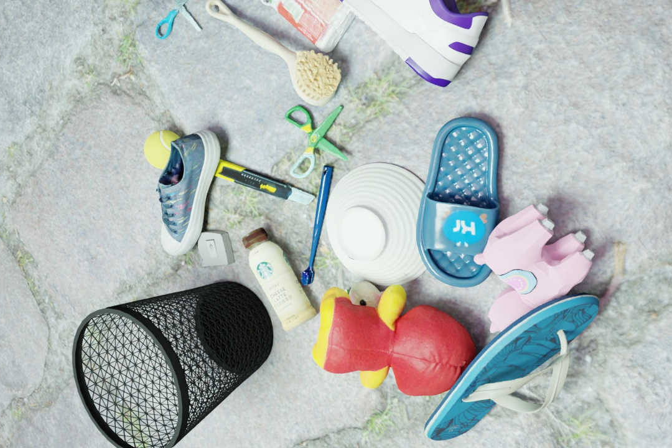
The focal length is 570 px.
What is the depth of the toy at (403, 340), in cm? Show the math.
Edge pixels: (319, 324), (475, 352)
Real span parallel to the image plane ≈ 20.9 cm
Span in pixels = √((475 - 319)² + (352 - 324)²) = 158 px
Depth = focal length × real span / span in pixels = 570 × 20.9 / 158 = 75.4 cm
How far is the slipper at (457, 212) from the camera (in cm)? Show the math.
Edge pixels: (472, 117), (449, 285)
Real span parallel to the image plane ≈ 21.0 cm
Span in pixels = √((472 - 449)² + (285 - 117)²) = 170 px
Depth = focal length × real span / span in pixels = 570 × 21.0 / 170 = 70.4 cm
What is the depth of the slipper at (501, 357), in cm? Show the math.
Edge pixels: (426, 436), (592, 295)
Real span parallel to the image plane ≈ 26.7 cm
Span in pixels = √((592 - 426)² + (436 - 295)²) = 218 px
Depth = focal length × real span / span in pixels = 570 × 26.7 / 218 = 69.8 cm
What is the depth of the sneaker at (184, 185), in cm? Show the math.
Edge pixels: (202, 130), (171, 255)
Real span parallel to the image plane ≈ 21.1 cm
Span in pixels = √((202 - 171)² + (255 - 130)²) = 129 px
Depth = focal length × real span / span in pixels = 570 × 21.1 / 129 = 93.2 cm
